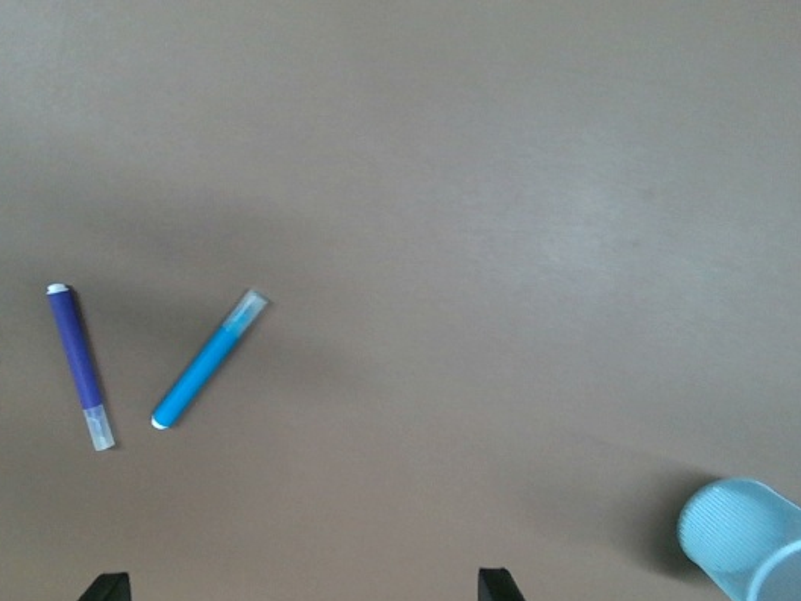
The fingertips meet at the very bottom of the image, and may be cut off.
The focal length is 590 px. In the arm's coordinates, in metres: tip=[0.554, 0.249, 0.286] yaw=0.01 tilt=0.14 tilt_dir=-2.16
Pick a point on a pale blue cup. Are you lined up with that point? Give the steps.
Pale blue cup: pixel (760, 547)
Going straight down, the gripper lands at: (357, 357)
Offset right in the image ≈ 0.268 m
Offset up in the image ≈ -0.110 m
Image right, in the arm's axes = (cos(yaw), sin(yaw)) = (cos(0.01), sin(0.01)) = (1.000, 0.010)
Image up, in the arm's axes = (-sin(yaw), cos(yaw)) = (-0.010, 1.000)
Move = offset right * image right + offset up * image up = 0.268 * (1.000, 0.010) + (-0.110) * (-0.010, 1.000) = (0.269, -0.107) m
New position = tip + move = (0.554, 0.249) + (0.269, -0.107) = (0.823, 0.142) m
Length of the move = sqrt(0.269^2 + (-0.107)^2) = 0.289 m
Lined up (within 0.02 m)? 0.289 >= 0.02, so no
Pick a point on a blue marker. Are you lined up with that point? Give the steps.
Blue marker: pixel (252, 304)
Going straight down, the gripper lands at: (357, 357)
Offset right in the image ≈ -0.077 m
Offset up in the image ≈ 0.041 m
Image right, in the arm's axes = (cos(yaw), sin(yaw)) = (cos(0.01), sin(0.01)) = (1.000, 0.010)
Image up, in the arm's axes = (-sin(yaw), cos(yaw)) = (-0.010, 1.000)
Move = offset right * image right + offset up * image up = -0.077 * (1.000, 0.010) + 0.041 * (-0.010, 1.000) = (-0.077, 0.040) m
New position = tip + move = (0.554, 0.249) + (-0.077, 0.040) = (0.477, 0.289) m
Length of the move = sqrt((-0.077)^2 + 0.040^2) = 0.087 m
Lined up (within 0.02 m)? 0.087 >= 0.02, so no
